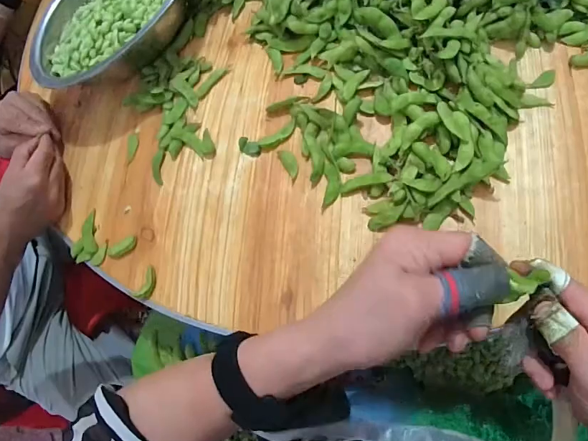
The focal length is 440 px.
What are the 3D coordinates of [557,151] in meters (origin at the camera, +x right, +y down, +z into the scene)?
(0.231, -0.067, 0.339)

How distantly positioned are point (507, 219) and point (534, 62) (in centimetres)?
16.8

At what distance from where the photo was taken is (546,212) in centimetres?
33.0

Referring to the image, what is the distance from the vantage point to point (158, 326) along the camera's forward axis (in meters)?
0.552

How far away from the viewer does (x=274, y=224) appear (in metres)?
0.391

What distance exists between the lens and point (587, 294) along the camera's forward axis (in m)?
0.224

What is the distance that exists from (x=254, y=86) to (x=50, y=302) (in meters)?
0.571

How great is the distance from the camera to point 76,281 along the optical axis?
824 mm

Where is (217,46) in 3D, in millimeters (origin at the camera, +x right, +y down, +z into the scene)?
(-93, -196, 468)

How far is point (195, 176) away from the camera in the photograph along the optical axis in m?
0.427

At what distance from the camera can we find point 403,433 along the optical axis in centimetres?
32.0

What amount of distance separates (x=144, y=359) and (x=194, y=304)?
201mm

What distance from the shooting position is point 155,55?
0.463m

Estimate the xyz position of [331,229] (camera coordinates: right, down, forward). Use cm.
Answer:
(3.2, 0.8, 37.6)

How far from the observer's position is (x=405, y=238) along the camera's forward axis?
241mm
